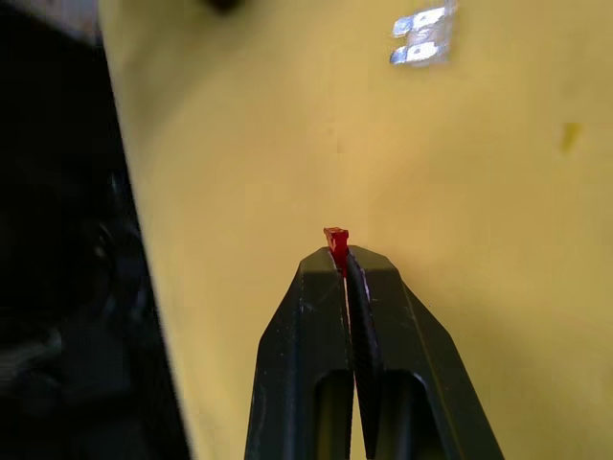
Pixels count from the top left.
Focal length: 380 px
- the surface at x=375, y=353 distance to camera: 6cm.
- depth of the surface at x=449, y=75: 11cm.
- distance the surface at x=387, y=37 to the surface at x=186, y=326: 15cm.
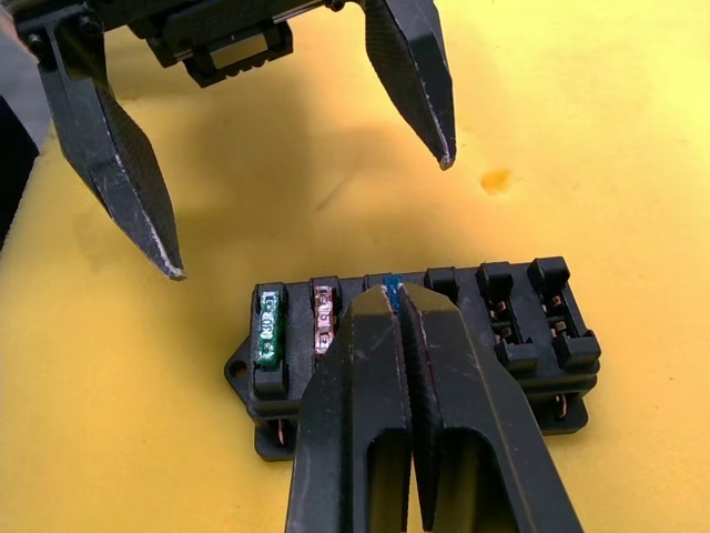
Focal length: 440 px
- the surface at x=598, y=56 distance to camera: 19cm.
- depth of the surface at x=285, y=413: 11cm.
- distance the surface at x=285, y=413 to the surface at x=495, y=202: 10cm.
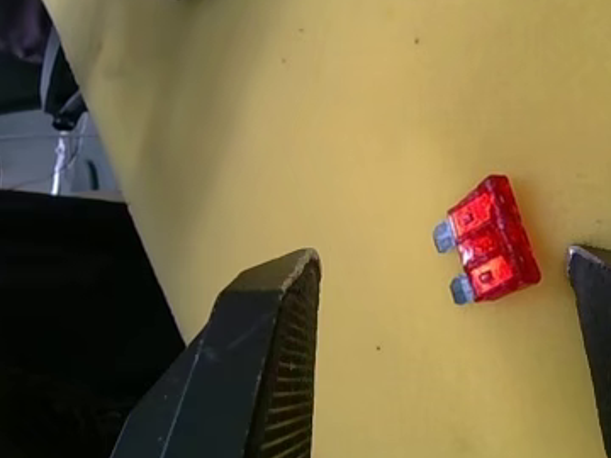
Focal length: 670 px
- the surface at x=589, y=277 distance to camera: 9cm.
- depth of the surface at x=314, y=33: 17cm.
- distance the surface at x=309, y=284 to the surface at x=401, y=177: 5cm.
